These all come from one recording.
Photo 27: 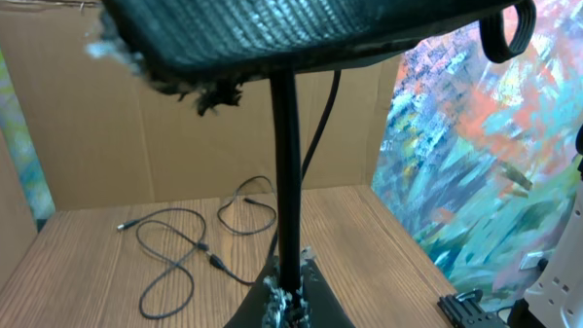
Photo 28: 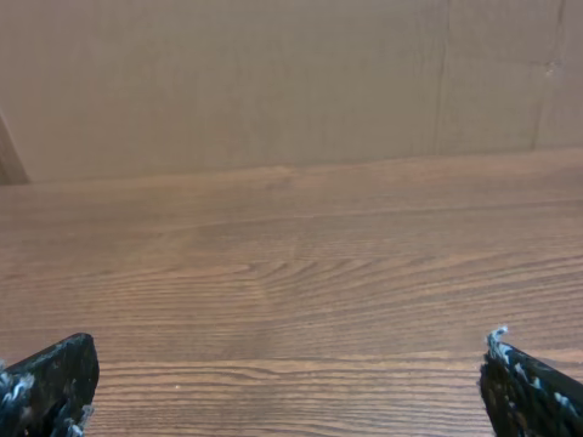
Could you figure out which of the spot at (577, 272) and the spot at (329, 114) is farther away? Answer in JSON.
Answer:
{"result": "spot at (329, 114)"}
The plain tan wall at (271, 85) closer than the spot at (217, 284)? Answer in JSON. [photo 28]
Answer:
{"result": false}
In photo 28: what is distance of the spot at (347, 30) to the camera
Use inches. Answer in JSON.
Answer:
{"result_in": 20.8}
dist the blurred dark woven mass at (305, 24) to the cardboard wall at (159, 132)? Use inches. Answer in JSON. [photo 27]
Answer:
{"result_in": 28.5}
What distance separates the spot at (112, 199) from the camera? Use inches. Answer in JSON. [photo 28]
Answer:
{"result_in": 23.0}
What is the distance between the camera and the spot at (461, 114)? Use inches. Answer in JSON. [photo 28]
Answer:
{"result_in": 22.6}
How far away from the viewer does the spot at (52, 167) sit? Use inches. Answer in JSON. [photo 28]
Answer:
{"result_in": 25.9}
